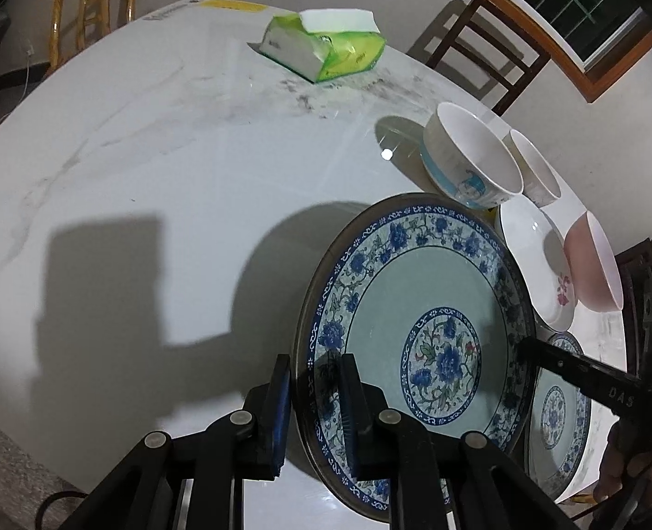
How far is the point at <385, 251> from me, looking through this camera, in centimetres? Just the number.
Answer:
15.1
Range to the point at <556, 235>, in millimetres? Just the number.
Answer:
290
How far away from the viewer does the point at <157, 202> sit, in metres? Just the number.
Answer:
0.165
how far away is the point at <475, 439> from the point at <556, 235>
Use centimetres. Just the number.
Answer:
36.2
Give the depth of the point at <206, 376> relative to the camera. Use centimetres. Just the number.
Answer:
13.7
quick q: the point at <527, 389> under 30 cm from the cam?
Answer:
yep
